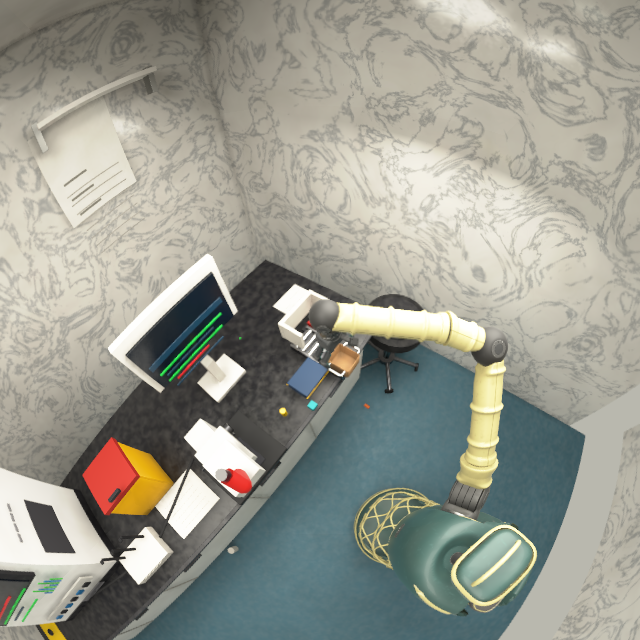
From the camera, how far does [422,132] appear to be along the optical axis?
3.565 ft

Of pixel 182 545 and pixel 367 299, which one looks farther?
pixel 367 299

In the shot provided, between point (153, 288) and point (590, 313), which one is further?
point (153, 288)

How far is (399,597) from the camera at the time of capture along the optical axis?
114.4 cm

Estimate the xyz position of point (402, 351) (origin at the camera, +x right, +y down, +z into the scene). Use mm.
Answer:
(530, 202, 1693)

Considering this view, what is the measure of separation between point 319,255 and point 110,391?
236.1 centimetres

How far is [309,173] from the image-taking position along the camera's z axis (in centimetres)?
173.4

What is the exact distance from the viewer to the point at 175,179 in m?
1.738

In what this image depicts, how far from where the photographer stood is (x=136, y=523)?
87.1 centimetres

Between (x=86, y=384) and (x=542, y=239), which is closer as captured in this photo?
(x=542, y=239)

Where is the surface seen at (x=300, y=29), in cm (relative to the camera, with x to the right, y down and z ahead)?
(-10.8, -161.0, 89.0)

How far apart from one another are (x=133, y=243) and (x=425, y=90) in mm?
2148

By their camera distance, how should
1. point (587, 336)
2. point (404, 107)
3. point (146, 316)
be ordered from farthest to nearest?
point (587, 336), point (404, 107), point (146, 316)

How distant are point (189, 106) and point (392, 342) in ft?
7.506

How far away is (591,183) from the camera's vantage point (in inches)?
26.57

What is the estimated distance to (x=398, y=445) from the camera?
1.864m

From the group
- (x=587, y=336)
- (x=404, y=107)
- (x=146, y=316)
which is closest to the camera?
(x=146, y=316)

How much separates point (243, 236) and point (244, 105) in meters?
1.388

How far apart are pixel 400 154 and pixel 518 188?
25.76 inches

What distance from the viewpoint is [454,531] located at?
0.525 metres

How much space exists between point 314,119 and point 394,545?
2144 millimetres

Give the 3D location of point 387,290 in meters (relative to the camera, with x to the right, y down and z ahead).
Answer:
(0.544, -0.238, 2.147)

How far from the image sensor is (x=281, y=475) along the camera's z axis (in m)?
1.651
